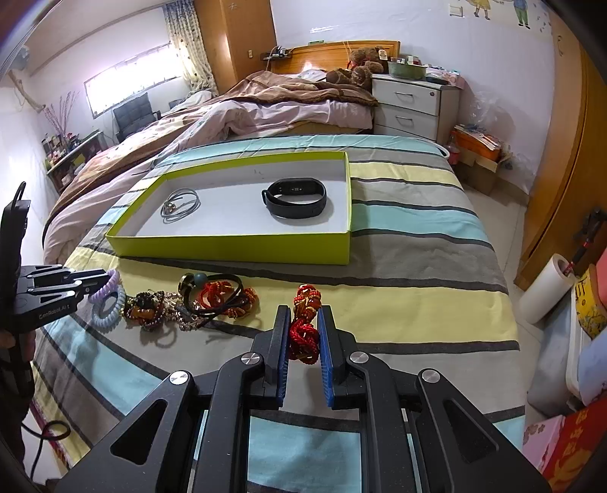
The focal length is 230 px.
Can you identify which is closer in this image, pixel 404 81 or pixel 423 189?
pixel 423 189

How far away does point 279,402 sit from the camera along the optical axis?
0.206 ft

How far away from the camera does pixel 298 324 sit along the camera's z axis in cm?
11.1

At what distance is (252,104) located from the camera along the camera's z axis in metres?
0.846

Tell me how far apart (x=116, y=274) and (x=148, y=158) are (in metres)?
0.772

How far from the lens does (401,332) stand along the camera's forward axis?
138 millimetres

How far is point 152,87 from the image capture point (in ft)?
5.902

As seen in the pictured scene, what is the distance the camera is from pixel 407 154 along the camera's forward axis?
0.310 meters

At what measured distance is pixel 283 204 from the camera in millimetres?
219

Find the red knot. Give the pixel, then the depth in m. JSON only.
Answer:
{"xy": [305, 326], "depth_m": 0.107}

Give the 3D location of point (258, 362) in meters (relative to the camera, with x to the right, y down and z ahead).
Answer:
(-0.015, 0.037, 0.073)

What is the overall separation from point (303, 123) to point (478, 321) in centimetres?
102.3

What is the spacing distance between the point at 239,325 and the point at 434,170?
12.09 inches

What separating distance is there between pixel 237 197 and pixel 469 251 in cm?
25.8

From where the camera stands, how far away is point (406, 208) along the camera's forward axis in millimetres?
223

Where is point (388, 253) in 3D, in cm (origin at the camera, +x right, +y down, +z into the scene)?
(7.2, -0.1, 18.4)

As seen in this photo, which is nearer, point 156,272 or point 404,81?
point 156,272

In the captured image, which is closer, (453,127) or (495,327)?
(495,327)
